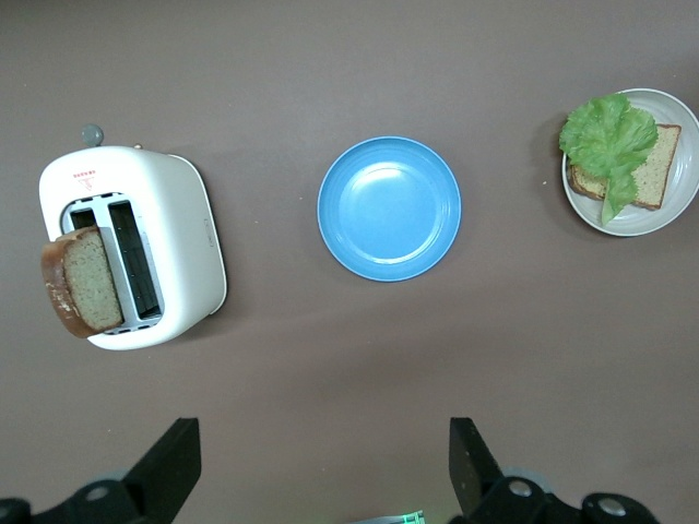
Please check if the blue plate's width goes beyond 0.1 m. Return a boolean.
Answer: true
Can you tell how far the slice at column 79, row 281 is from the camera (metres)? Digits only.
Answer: 0.407
